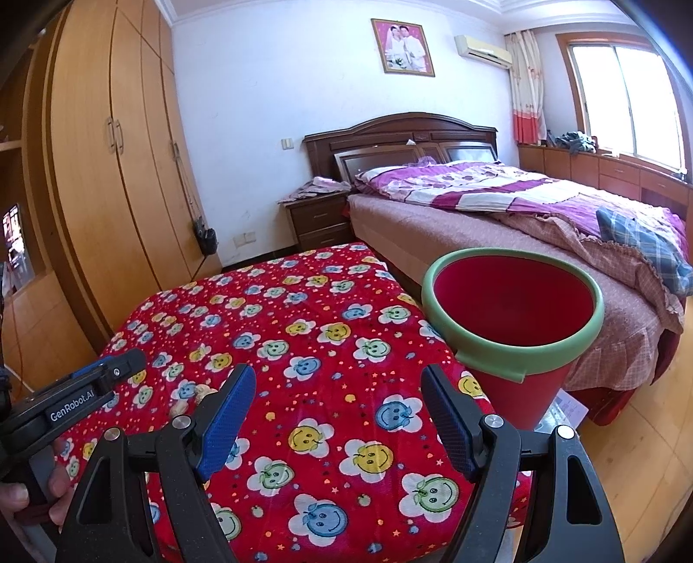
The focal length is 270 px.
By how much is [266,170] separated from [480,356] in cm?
205.8

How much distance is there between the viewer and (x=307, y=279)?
0.452m

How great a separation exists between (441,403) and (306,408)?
0.160 metres

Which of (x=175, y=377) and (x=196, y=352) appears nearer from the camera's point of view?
(x=175, y=377)

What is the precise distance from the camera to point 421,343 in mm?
258

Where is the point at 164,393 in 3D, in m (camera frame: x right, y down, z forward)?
(-0.212, 0.117, 0.257)

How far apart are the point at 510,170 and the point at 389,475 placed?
102.84 inches

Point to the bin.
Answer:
[516,373]

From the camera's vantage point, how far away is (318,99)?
1719mm

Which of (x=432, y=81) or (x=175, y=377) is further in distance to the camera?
(x=432, y=81)

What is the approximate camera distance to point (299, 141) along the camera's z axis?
1.836 m

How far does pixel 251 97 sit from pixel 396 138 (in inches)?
49.85

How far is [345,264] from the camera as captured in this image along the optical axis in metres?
0.486

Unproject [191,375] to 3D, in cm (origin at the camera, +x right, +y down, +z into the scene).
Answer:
(-18.2, 9.7, 28.0)

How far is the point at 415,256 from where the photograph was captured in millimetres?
1143

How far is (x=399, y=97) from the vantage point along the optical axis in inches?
73.58

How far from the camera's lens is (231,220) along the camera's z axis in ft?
6.347

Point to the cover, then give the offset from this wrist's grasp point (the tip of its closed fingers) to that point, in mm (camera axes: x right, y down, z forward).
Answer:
[303,329], offset (-46, 5, 196)

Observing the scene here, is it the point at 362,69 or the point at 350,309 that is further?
the point at 362,69
